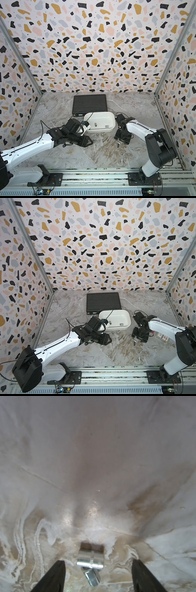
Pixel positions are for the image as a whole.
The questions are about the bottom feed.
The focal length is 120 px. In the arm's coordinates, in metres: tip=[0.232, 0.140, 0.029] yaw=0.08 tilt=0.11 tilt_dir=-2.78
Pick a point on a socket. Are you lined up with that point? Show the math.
Socket: pixel (91, 559)
Where the gripper would land: (101, 550)
Gap right in the image ≈ -0.008 m
Gap up in the image ≈ -0.005 m
Image right, in the arm's axes = (cos(yaw), sin(yaw)) = (cos(0.08), sin(0.08)) = (0.997, 0.080)
Image up, in the arm's axes = (-sin(yaw), cos(yaw)) = (-0.080, 0.997)
Move = gap right · image right + gap up · image up = -0.008 · (0.997, 0.080) + (-0.005) · (-0.080, 0.997) = (-0.008, -0.006) m
Target = tip + move = (0.232, 0.140) + (-0.008, -0.006) = (0.224, 0.134) m
Distance to move = √((-0.008)² + (-0.006)²) = 0.010 m
Lined up (within 0.02 m)? 0.010 < 0.02, so yes
